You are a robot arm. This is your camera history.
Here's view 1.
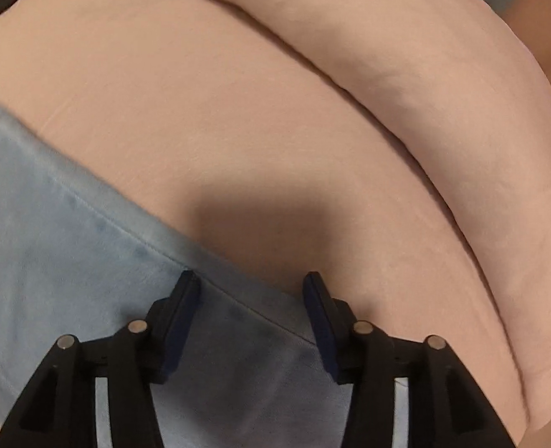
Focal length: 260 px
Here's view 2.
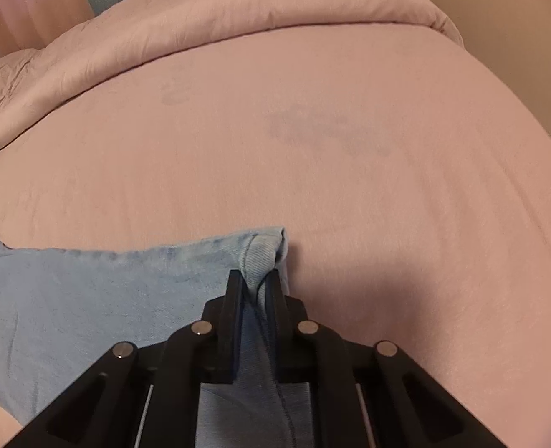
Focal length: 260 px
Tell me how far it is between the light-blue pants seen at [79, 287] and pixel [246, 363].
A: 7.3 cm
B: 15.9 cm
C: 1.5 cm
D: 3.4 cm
B
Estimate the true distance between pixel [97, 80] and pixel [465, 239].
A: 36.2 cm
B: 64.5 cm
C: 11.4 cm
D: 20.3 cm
B
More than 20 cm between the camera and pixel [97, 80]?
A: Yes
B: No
A
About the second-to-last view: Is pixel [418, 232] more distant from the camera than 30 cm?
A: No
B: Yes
A
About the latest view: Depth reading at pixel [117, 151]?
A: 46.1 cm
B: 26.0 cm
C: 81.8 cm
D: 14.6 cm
B
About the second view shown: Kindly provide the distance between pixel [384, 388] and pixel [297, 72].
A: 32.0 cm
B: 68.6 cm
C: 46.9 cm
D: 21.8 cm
A
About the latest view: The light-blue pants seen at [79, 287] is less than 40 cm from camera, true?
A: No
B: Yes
B
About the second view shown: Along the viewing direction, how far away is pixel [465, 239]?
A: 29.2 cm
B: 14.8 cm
B
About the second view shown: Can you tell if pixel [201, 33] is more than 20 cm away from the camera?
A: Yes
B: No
A
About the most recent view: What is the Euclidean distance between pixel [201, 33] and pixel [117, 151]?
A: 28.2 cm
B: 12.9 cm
A
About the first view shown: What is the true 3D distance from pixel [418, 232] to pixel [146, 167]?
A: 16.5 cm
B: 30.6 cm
A
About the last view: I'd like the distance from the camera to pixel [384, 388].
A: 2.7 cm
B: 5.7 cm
B
